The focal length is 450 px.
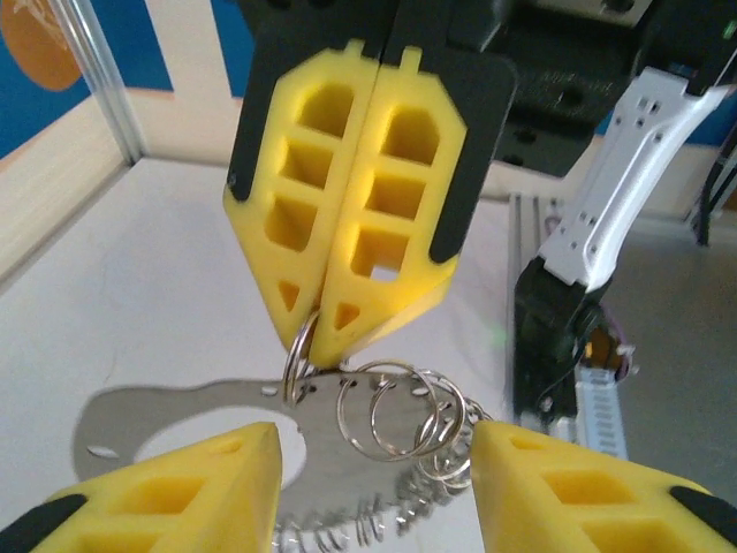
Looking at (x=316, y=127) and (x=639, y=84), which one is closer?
(x=316, y=127)

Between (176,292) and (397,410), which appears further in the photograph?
(176,292)

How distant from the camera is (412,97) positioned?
0.09m

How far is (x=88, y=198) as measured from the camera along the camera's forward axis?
32.08 inches

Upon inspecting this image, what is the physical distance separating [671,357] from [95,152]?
97.9 cm

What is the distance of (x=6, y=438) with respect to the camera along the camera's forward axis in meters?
0.50

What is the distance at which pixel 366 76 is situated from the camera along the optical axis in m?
0.09

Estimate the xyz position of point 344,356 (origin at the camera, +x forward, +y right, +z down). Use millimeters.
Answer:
(100, -5, 18)

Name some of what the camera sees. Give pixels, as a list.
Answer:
- keyring (302, 351)

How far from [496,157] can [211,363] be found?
19.97 inches

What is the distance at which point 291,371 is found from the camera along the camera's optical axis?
0.10 m

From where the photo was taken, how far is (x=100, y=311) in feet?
2.04

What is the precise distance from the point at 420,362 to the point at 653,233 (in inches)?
18.00

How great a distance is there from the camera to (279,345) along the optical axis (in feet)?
1.91

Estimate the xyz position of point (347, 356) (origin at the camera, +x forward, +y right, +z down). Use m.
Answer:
(0.101, -0.005, 0.018)

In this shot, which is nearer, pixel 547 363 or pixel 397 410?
pixel 397 410

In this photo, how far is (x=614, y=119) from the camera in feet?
1.27

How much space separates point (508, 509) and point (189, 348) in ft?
1.87
